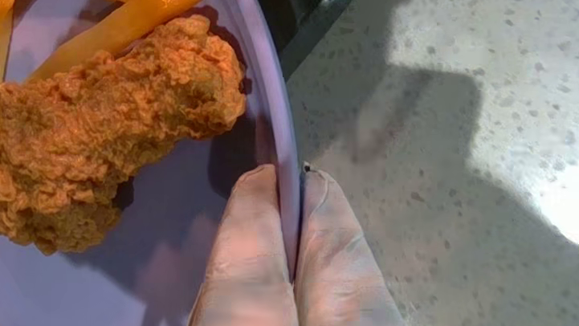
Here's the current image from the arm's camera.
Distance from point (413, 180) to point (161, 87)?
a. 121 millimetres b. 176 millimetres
a
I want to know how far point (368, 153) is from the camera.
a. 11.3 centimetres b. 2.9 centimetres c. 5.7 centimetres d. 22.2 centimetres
d
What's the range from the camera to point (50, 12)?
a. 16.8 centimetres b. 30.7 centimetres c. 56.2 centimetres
a
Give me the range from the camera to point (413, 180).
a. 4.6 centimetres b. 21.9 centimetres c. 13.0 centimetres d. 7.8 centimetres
b
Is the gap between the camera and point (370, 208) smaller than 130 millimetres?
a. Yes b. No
b
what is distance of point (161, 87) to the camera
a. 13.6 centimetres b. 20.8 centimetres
a
